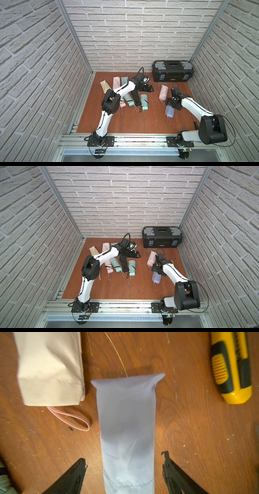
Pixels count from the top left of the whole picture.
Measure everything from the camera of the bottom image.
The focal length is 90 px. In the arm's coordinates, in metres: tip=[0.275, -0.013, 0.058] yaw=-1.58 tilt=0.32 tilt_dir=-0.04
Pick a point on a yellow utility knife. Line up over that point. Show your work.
Yellow utility knife: at (231, 367)
Where the gripper would land: (126, 452)
Error right in the picture ≈ 0.126 m
Error up in the picture ≈ 0.098 m
Picture right, in the arm's axes = (cos(yaw), sin(yaw)) = (cos(-1.58), sin(-1.58)) = (-0.009, -1.000)
Picture up, in the arm's axes = (-sin(yaw), cos(yaw)) = (1.000, -0.009)
Move = error right × picture right + error up × picture up = 0.126 × (-0.009, -1.000) + 0.098 × (1.000, -0.009) = (0.097, -0.127) m
Goal = tip + move = (0.275, -0.013) + (0.097, -0.127) = (0.372, -0.140) m
Length of the move = √(0.097² + (-0.127)²) = 0.160 m
Lined up before the move (within 0.02 m)? 0.160 ≥ 0.02, so no
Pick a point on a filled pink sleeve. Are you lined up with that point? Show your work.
Filled pink sleeve: at (48, 367)
Where the gripper would land: (126, 452)
Error right in the picture ≈ -0.086 m
Error up in the picture ≈ 0.094 m
Picture right, in the arm's axes = (cos(yaw), sin(yaw)) = (cos(-1.58), sin(-1.58)) = (-0.009, -1.000)
Picture up, in the arm's axes = (-sin(yaw), cos(yaw)) = (1.000, -0.009)
Move = error right × picture right + error up × picture up = -0.086 × (-0.009, -1.000) + 0.094 × (1.000, -0.009) = (0.095, 0.085) m
Goal = tip + move = (0.275, -0.013) + (0.095, 0.085) = (0.370, 0.072) m
Length of the move = √(0.095² + 0.085²) = 0.127 m
Lined up (within 0.02 m)? 0.127 ≥ 0.02, so no
